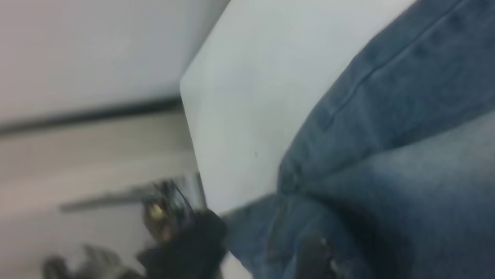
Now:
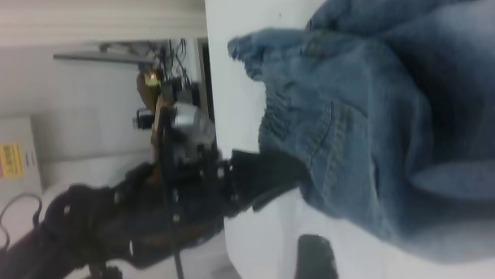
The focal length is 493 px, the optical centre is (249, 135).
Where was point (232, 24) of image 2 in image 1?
[219, 163]
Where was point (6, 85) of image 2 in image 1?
[15, 242]
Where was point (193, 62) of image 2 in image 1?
[193, 191]
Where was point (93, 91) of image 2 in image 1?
[101, 234]
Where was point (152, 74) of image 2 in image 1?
[156, 207]
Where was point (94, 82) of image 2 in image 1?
[101, 224]
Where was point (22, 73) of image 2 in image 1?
[30, 228]
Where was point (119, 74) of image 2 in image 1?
[125, 212]
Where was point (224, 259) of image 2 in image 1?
out of view
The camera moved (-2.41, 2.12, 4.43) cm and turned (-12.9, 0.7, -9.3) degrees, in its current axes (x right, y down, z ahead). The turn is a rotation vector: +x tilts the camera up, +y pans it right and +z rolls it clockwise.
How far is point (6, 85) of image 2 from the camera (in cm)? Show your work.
Match in image 1: (15, 242)
Lens distortion: small
Corrected for the turn = (15, 242) rotated by (12.9, -0.7, 9.3) degrees = (6, 91)
Disparity in y = 91 - 85 = 6 px, too small to triangulate
Depth by eye ≈ 258.7 cm
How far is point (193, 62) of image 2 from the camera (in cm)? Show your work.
Match in image 1: (193, 191)
Lens distortion: small
Corrected for the turn = (193, 191) rotated by (12.9, -0.7, 9.3) degrees = (187, 70)
Disparity in y = 70 - 62 = 8 px, too small to triangulate
Depth by eye ≈ 167.7 cm
